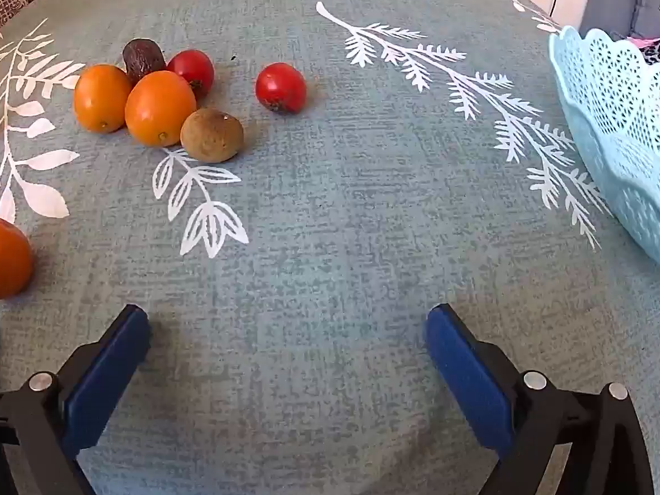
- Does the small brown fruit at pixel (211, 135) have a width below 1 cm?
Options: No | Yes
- No
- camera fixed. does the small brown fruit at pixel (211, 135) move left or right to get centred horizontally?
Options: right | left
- right
